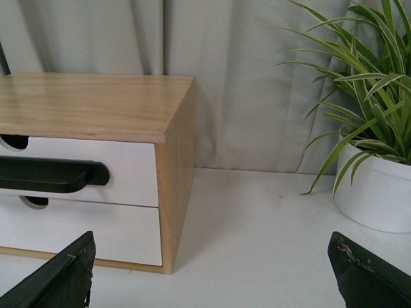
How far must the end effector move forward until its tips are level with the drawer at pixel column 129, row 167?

19.1 cm

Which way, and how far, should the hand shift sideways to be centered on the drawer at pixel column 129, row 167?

6.6 cm left

